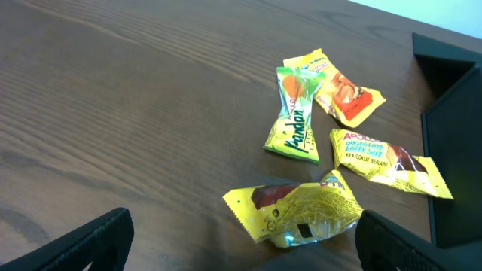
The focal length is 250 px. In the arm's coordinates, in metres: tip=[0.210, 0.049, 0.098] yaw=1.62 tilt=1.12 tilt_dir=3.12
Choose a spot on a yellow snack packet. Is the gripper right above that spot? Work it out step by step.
Yellow snack packet: pixel (295, 214)
Going straight down, the gripper lands at: (220, 270)
Offset right in the image ~ 0.052 m
Offset up in the image ~ 0.033 m
Image right, in the arm's axes = (cos(yaw), sin(yaw)) = (cos(1.62), sin(1.62)) = (-0.049, 0.999)
Image up, in the arm's axes = (-sin(yaw), cos(yaw)) = (-0.999, -0.049)
Move = offset right * image right + offset up * image up = 0.052 * (-0.049, 0.999) + 0.033 * (-0.999, -0.049) = (-0.036, 0.050) m
Goal = tip + move = (0.210, 0.049) + (-0.036, 0.050) = (0.174, 0.099) m
Length of the move = sqrt((-0.036)**2 + 0.050**2) = 0.062 m
Lined up (within 0.02 m)? 0.062 >= 0.02, so no
